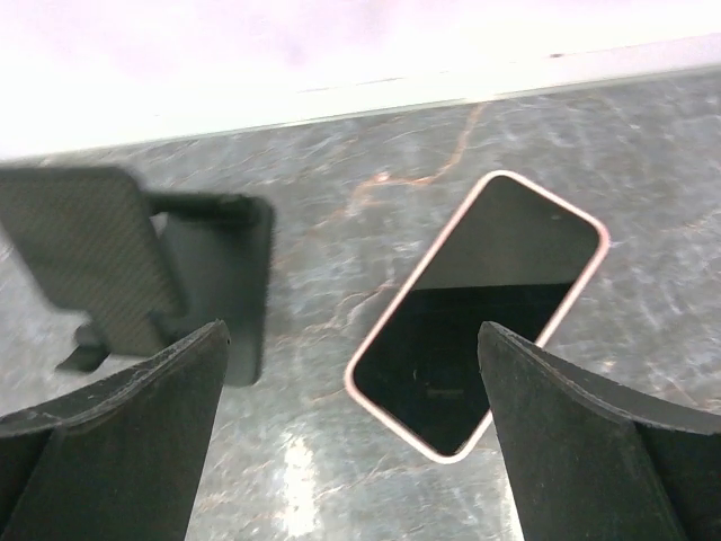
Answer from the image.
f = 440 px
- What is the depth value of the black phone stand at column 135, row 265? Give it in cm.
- 17.0 centimetres.
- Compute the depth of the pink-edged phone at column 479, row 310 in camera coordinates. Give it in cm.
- 23.4 centimetres.
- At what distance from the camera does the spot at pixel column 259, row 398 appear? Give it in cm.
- 25.3 centimetres.
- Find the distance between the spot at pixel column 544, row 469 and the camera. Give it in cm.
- 9.8 centimetres.
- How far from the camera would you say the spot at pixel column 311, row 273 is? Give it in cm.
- 26.4 centimetres.
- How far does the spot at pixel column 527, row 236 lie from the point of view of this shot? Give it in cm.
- 23.8 centimetres.
